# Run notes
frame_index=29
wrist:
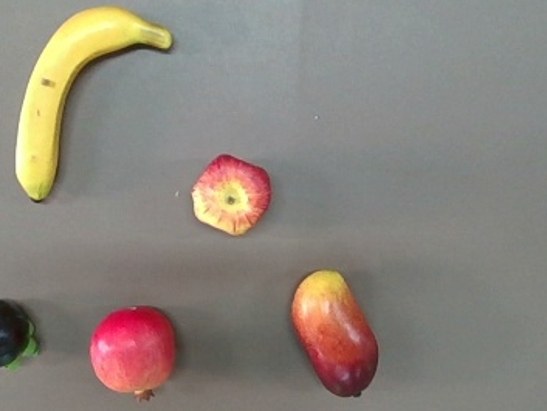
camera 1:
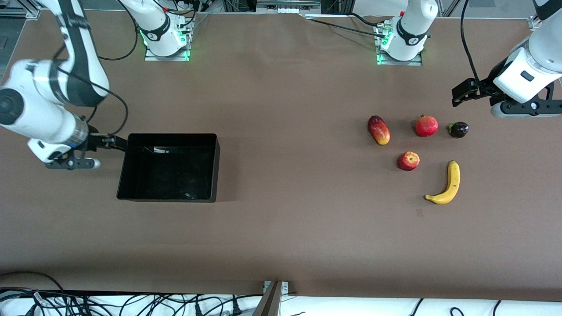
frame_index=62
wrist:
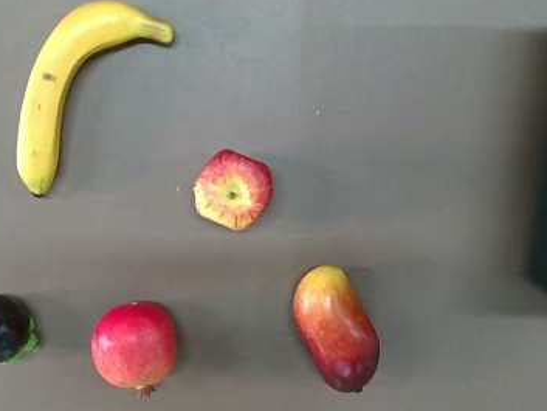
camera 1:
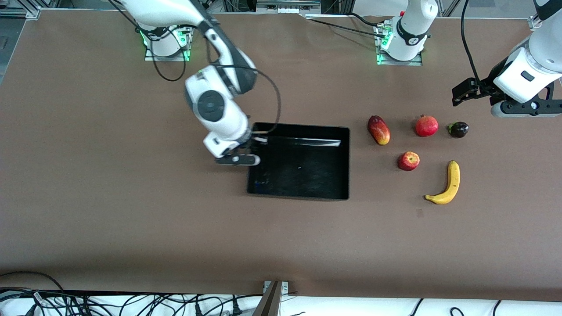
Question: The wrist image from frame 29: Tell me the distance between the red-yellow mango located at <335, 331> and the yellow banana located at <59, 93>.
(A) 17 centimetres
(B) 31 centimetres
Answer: B

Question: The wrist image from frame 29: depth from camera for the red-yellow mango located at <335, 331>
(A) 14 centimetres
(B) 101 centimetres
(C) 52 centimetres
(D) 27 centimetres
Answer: C

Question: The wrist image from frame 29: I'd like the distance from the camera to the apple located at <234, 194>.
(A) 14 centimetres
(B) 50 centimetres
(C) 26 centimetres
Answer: B

